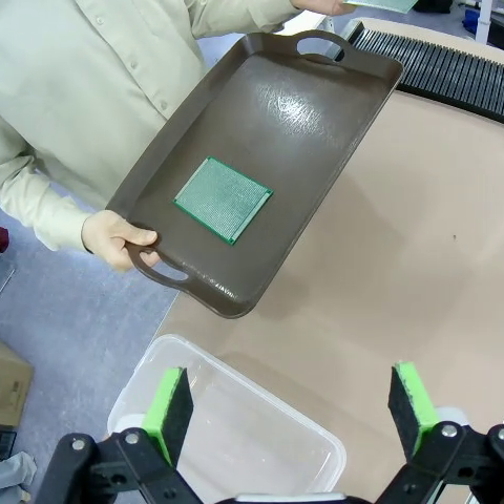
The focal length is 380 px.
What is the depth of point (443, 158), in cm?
66.7
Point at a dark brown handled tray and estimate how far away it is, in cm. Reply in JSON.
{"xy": [281, 114], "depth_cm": 54.0}
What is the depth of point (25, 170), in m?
0.524
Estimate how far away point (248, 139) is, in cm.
54.1
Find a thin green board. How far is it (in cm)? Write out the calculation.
Position in the image: (221, 196)
Edges: (202, 224), (240, 173)
Span in the image = √((240 − 202)² + (224 − 173)²) = 64 px
Actual span ≈ 9.0 cm
Depth = focal length × actual span / span in the image = 380 × 9.0 / 64 = 53.4 cm
